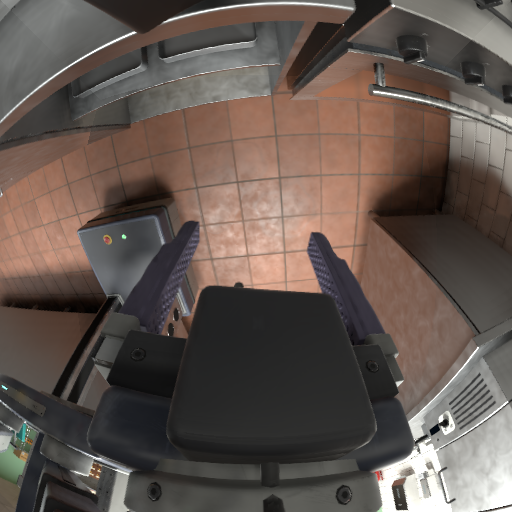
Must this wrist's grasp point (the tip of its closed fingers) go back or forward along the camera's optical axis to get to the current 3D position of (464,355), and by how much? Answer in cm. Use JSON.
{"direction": "forward", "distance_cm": 20.4}

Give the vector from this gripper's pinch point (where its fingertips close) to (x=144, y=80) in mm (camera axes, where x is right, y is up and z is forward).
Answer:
(-268, 408, 229)

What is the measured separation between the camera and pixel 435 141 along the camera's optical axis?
878 mm

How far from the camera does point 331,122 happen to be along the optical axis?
0.888m

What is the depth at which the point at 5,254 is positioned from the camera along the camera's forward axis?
4.040ft

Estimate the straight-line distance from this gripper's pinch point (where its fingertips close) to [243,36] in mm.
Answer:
514

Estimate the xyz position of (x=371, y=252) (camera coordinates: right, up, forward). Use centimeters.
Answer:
(55.5, 1.7, 101.6)

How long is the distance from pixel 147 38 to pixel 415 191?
4.439 feet

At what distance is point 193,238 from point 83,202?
136.2 centimetres

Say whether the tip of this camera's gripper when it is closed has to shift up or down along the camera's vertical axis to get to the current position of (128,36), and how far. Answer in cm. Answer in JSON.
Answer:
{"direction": "up", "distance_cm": 15.7}

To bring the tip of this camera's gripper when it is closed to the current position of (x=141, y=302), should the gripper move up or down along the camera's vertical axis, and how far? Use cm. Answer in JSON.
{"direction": "down", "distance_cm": 3.3}

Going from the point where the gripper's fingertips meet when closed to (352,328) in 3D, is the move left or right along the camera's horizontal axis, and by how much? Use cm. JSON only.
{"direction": "right", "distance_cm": 4.1}

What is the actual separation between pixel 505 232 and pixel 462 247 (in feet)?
1.013

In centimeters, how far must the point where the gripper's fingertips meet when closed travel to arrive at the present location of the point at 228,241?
104.3

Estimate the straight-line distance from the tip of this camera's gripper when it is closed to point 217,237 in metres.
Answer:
1.042

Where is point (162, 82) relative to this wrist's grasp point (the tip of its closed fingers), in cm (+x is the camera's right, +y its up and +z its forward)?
(-21.9, 39.4, 23.7)

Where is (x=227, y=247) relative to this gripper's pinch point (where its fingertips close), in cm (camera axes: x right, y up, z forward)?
(-15.0, 3.1, 105.0)

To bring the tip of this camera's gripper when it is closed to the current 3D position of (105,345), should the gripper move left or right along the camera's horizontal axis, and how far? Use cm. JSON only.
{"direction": "left", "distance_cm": 4.9}

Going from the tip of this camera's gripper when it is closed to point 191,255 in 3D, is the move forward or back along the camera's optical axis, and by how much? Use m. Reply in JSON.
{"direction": "back", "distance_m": 0.023}

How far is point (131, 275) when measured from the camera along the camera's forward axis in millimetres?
997
